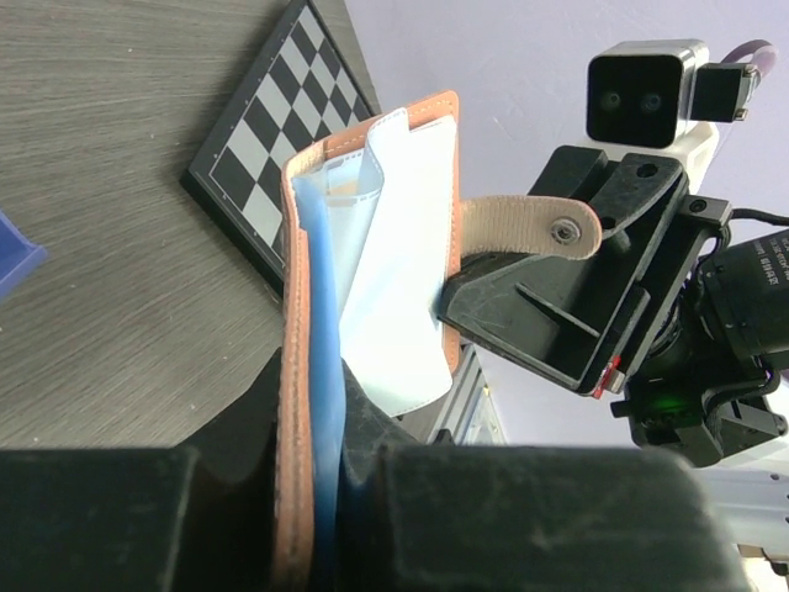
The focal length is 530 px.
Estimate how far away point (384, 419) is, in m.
0.09
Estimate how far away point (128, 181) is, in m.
0.32
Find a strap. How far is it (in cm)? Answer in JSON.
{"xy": [535, 225], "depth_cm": 17.9}
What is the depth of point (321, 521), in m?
0.07
